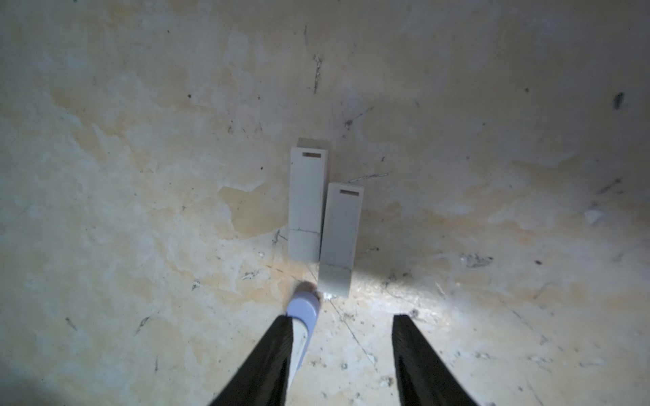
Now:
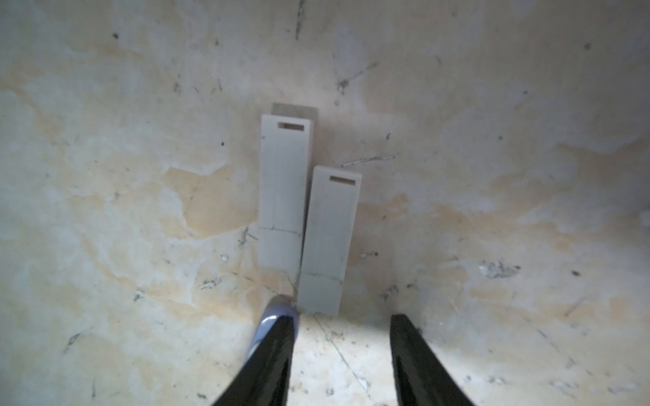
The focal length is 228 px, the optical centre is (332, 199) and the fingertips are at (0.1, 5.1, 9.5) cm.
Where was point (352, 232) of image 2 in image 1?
[358, 231]
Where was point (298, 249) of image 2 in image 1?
[317, 246]
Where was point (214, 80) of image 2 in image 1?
[256, 123]
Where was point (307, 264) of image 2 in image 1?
[324, 257]
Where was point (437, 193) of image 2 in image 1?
[422, 201]
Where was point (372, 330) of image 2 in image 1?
[377, 312]
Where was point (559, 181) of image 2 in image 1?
[516, 189]
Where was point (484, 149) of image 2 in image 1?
[455, 166]
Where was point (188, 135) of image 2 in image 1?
[237, 162]
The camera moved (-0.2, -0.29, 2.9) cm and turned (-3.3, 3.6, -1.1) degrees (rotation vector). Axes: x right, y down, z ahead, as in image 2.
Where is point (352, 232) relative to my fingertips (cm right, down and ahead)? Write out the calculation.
Match in image 1: (358, 231)
Lens distortion: small
Without the rotation = (358, 231) rotated by (3.3, -3.6, 1.1) degrees = (343, 218)
Shift in y = 218 - 232 = -14 px
Pixels from centre = 218 - 199 = 19 px
Depth = (focal length × move down - pixels from centre × move ahead) / shift = (228 × (-0.29) - 19 × 2.9) / (-14) = (-66.12 - 55.1) / (-14) = -121.22 / (-14) = 8.7 cm
Right of the camera = (x - centre x) × depth / focal length = (352 - 332) × 8.7 / 228 = 0.8 cm
Down from the camera = (y - centre y) × depth / focal length = (232 - 199) × 8.7 / 228 = 1.3 cm
Offset = (right, down, depth) - fingertips = (0.8, 1.3, 8.7) - (0.1, 5.1, 9.5) = (0.7, -3.8, -0.8) cm
Between the fingers? no
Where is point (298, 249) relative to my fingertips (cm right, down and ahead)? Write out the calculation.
Match in image 1: (317, 246)
Lens distortion: small
Without the rotation = (317, 246) rotated by (3.3, -3.6, 1.1) degrees = (302, 232)
Shift in y = 232 - 249 = -17 px
Pixels from centre = 232 - 199 = 33 px
Depth = (focal length × move down - pixels from centre × move ahead) / shift = (228 × (-0.29) - 33 × 2.9) / (-17) = (-66.12 - 95.7) / (-17) = -161.82 / (-17) = 9.5 cm
Right of the camera = (x - centre x) × depth / focal length = (298 - 332) × 9.5 / 228 = -1.4 cm
Down from the camera = (y - centre y) × depth / focal length = (249 - 199) × 9.5 / 228 = 2.1 cm
Offset = (right, down, depth) - fingertips = (-1.4, 2.1, 9.5) - (0.1, 5.1, 9.5) = (-1.5, -3.0, 0.0) cm
Between the fingers? no
